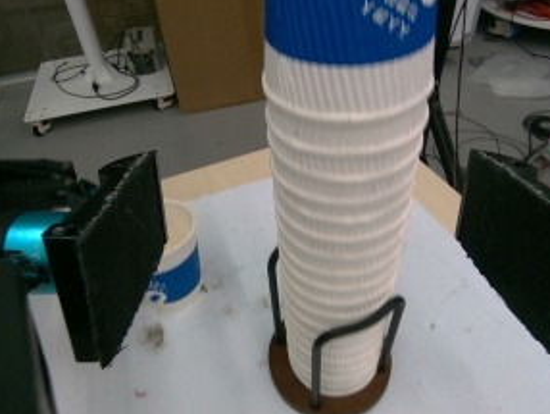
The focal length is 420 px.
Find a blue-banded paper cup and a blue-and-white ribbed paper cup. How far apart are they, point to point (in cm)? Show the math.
Blue-banded paper cup: pixel (172, 291), depth ≈ 39.2 cm
Blue-and-white ribbed paper cup: pixel (350, 18), depth ≈ 14.4 cm
Gap across the image ≈ 19.4 cm
Depth gap = 39.2 − 14.4 = 24.8 cm
Straight-line distance = √(gap across the image² + depth gap²) = √(19.4² + 24.8²) = 31.5 cm
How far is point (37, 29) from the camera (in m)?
2.17
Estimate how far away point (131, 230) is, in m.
0.09
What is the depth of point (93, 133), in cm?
184.5
